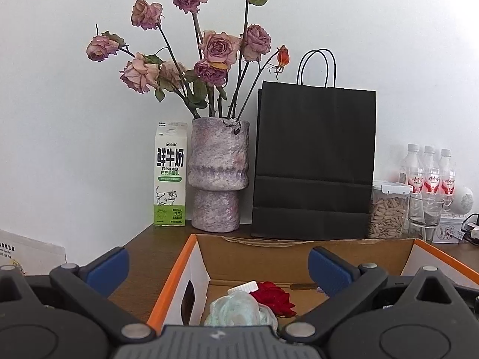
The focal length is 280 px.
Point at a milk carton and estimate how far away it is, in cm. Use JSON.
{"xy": [172, 134], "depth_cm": 60.8}
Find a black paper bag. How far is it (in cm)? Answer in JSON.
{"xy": [316, 135], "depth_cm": 55.3}
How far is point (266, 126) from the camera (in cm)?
56.5
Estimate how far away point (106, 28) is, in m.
0.692
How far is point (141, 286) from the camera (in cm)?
34.7
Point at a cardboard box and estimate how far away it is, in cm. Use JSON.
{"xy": [212, 265], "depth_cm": 35.9}
